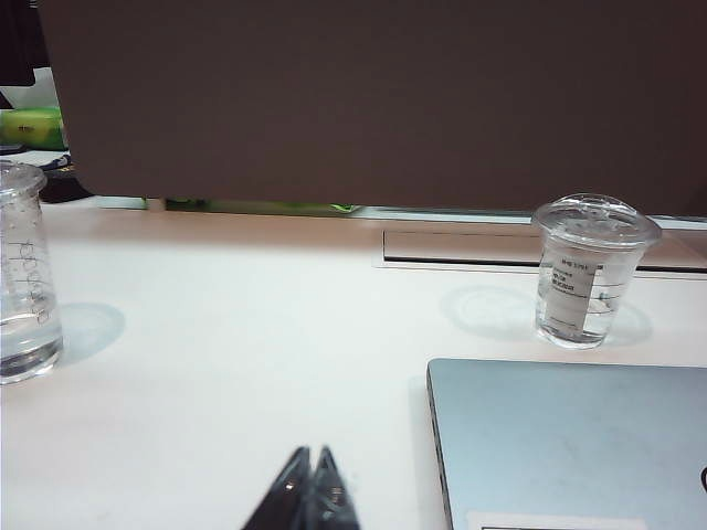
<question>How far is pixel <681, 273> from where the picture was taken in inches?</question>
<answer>22.3 inches</answer>
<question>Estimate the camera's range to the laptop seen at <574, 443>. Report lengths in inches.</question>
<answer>11.9 inches</answer>
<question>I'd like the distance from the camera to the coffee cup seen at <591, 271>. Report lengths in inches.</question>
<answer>15.2 inches</answer>
